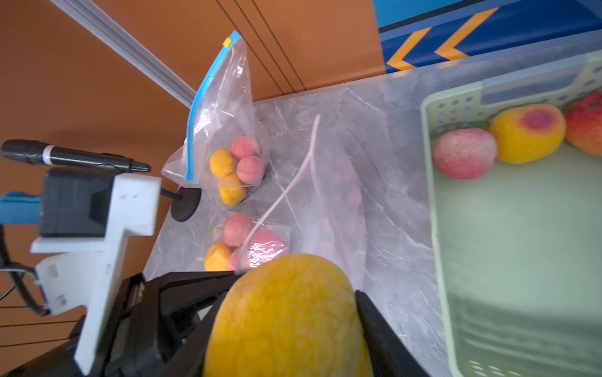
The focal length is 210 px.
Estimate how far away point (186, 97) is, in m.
0.72
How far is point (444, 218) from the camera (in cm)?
29.2
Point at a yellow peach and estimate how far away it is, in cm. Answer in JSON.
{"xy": [287, 320], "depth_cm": 6.6}
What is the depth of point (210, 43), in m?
0.52
